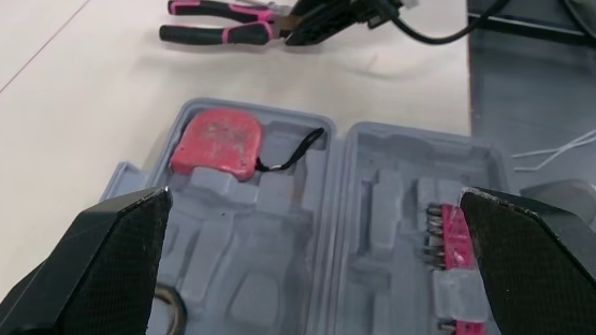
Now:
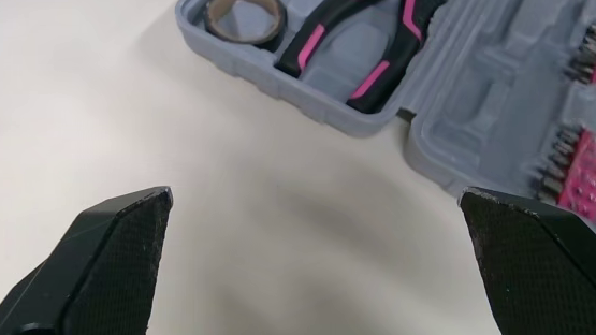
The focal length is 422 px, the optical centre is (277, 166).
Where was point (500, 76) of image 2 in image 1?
[378, 286]
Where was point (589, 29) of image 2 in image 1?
[428, 212]
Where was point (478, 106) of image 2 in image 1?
[370, 328]
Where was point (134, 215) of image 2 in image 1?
on the gripper
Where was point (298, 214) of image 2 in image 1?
out of view
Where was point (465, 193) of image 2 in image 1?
on the gripper
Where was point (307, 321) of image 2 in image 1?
out of view
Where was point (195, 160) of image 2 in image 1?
out of view
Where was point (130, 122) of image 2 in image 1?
out of view
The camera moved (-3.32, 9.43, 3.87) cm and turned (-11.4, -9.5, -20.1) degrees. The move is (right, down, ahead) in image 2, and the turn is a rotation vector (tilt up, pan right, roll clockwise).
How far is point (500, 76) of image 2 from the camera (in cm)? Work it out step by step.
Match in image 1: (378, 286)
Lens distortion: small
With the camera's turn undone = (378, 286) rotated by (11.4, 9.5, 20.1) degrees = (414, 243)
Shift in y = 243 - 76 = 167 px
Pixels from centre = 243 - 166 = 77 px
Depth = (focal length × move down - pixels from centre × move ahead) / shift = (422 × 9.43 - 77 × 3.87) / 167 = (3979.46 - 297.99) / 167 = 3681.47 / 167 = 22.0 cm
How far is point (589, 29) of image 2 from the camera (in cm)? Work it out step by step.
Match in image 1: (428, 212)
Lens distortion: small
With the camera's turn undone = (428, 212) rotated by (11.4, 9.5, 20.1) degrees = (496, 194)
Shift in y = 194 - 29 = 165 px
Pixels from centre = 194 - 166 = 28 px
Depth = (focal length × move down - pixels from centre × move ahead) / shift = (422 × 9.43 - 28 × 3.87) / 165 = (3979.46 - 108.36) / 165 = 3871.1 / 165 = 23.5 cm
